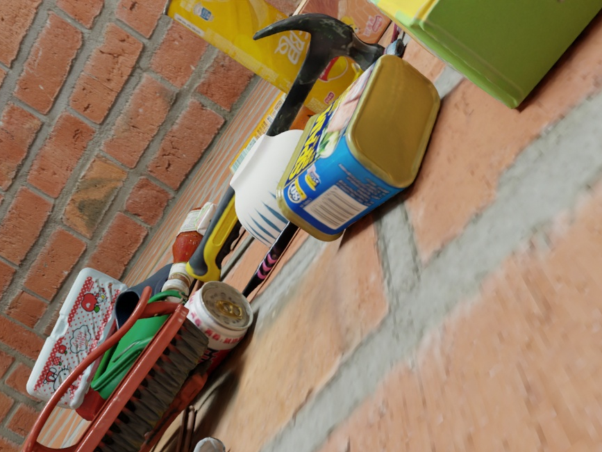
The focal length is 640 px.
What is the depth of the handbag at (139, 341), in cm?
72.1
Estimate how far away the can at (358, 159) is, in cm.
41.8
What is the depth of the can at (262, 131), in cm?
80.0
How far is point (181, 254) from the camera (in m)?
0.87
